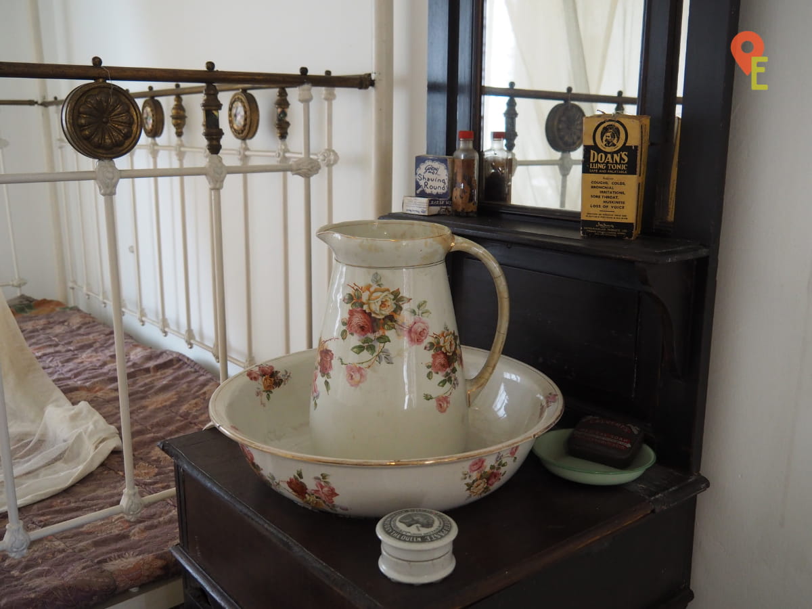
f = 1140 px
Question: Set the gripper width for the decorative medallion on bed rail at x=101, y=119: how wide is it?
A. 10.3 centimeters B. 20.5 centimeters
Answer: A

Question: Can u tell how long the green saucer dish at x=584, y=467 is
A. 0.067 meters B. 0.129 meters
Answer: B

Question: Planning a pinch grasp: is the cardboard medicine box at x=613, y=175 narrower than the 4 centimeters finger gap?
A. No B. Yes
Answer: A

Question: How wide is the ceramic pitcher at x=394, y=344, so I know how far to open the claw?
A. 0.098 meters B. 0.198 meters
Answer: B

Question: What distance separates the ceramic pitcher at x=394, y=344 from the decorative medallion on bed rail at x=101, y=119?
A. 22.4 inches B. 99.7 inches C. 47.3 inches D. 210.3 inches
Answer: A

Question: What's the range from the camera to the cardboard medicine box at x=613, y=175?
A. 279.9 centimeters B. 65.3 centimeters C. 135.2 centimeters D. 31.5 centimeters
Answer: C

